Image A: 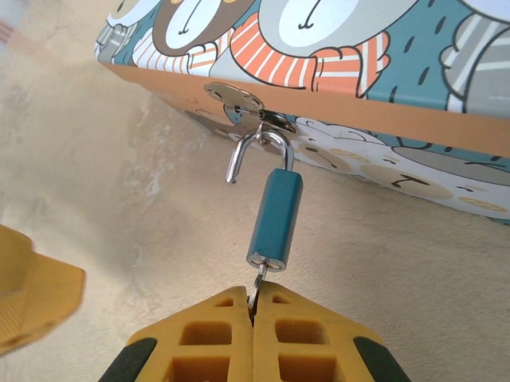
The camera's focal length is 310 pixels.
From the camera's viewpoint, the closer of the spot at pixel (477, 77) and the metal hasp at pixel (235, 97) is the spot at pixel (477, 77).
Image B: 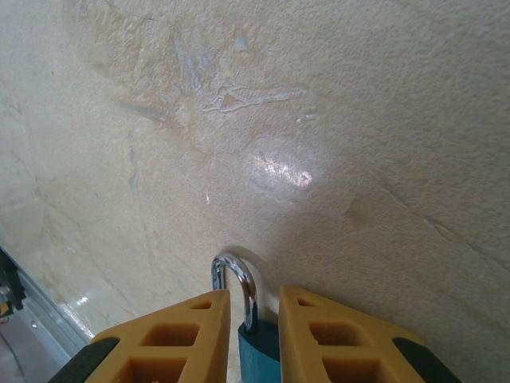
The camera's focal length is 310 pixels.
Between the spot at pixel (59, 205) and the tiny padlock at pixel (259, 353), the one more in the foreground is the tiny padlock at pixel (259, 353).
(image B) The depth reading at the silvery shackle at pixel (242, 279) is 9.7 cm.
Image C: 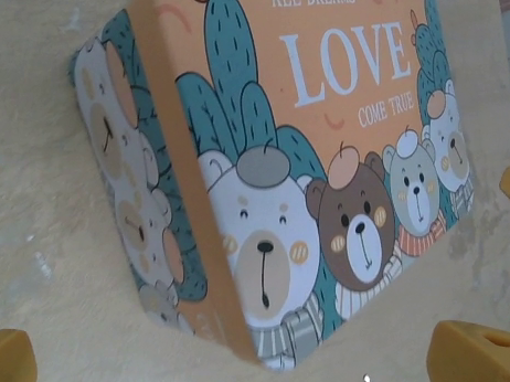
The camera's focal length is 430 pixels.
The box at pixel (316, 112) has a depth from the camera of 15.8 cm.
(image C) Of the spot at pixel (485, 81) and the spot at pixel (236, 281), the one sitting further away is the spot at pixel (485, 81).
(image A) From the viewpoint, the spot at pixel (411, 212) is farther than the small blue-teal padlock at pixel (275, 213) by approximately 3.0 cm.
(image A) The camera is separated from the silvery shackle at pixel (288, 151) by 9.8 cm.
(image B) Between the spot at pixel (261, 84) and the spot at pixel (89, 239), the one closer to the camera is the spot at pixel (261, 84).
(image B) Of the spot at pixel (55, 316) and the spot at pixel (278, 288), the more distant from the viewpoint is the spot at pixel (55, 316).
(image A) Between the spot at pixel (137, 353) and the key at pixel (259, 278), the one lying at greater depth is the key at pixel (259, 278).
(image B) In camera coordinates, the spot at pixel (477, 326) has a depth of 6.3 cm.
